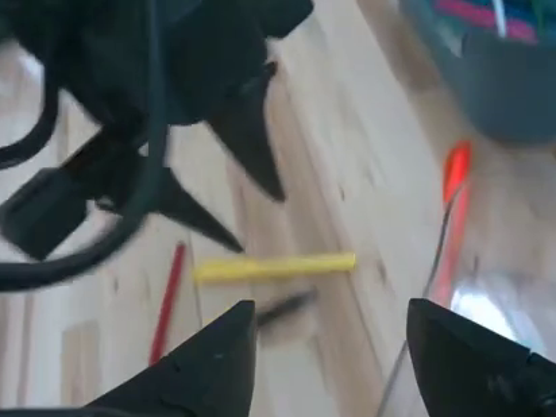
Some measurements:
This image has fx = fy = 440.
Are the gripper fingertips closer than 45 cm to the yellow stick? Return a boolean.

true

